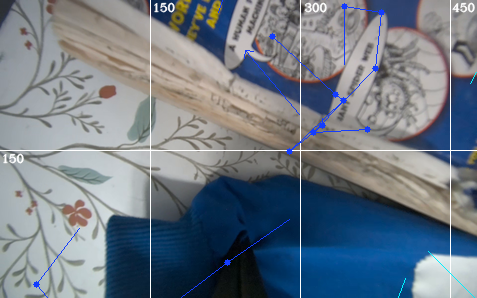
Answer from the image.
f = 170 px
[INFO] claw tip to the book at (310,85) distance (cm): 8
